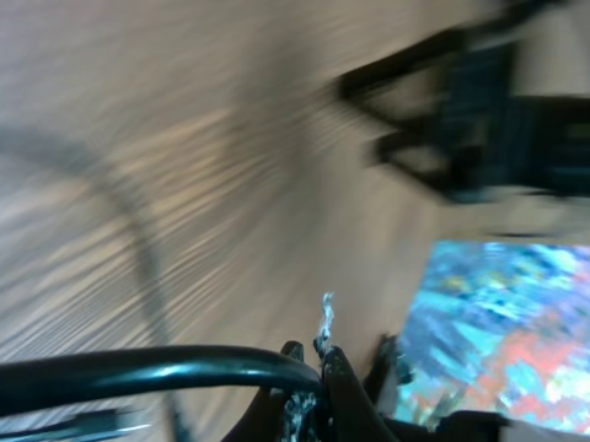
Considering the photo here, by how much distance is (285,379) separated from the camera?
0.071 metres

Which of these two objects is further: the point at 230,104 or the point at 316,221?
the point at 316,221

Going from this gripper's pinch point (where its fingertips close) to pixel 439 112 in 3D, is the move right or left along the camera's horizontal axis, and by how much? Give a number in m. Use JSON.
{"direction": "right", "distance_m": 0.070}

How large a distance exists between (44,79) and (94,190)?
0.169 feet

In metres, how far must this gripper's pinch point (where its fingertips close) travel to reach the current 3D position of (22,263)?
0.139

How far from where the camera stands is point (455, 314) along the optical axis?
3.141 ft

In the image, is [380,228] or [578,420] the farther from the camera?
[578,420]

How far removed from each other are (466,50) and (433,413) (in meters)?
1.126

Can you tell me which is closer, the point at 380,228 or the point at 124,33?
the point at 124,33

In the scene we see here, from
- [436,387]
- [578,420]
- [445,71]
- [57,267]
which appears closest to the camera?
[57,267]

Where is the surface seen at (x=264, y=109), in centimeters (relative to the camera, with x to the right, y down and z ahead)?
(-2.3, -8.7, 31.5)

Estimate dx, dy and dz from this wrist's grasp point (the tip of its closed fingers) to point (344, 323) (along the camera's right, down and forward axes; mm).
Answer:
(51, 81, 348)

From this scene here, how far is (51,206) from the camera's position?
0.586ft

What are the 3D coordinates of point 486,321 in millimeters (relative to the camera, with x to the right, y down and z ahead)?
(458, 240, 925)

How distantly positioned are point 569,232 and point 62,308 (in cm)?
87.5

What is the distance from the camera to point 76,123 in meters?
0.189

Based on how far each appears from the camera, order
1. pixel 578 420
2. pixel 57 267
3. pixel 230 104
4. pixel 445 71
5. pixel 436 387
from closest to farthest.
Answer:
pixel 57 267, pixel 445 71, pixel 230 104, pixel 578 420, pixel 436 387

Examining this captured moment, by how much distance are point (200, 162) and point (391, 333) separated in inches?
17.33

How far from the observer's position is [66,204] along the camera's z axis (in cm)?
18.5

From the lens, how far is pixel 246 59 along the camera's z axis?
296mm

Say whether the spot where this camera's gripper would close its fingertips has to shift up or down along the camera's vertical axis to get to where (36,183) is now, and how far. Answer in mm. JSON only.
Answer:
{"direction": "up", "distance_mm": 50}

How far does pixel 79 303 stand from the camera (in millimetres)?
190

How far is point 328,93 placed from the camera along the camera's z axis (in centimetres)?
41.0

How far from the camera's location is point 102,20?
7.86 inches

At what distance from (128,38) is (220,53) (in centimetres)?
7.3

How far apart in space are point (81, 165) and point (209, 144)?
0.088 meters

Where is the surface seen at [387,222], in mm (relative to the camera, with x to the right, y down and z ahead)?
(135, 3, 572)
